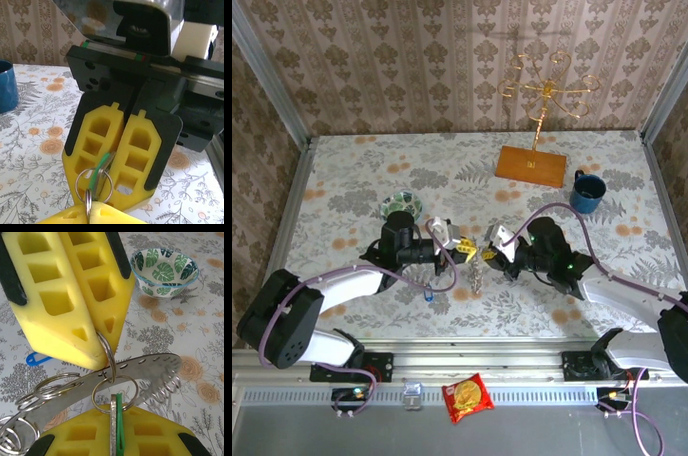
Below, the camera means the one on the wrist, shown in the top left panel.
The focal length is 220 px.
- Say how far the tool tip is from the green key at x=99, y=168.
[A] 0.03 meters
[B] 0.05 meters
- A
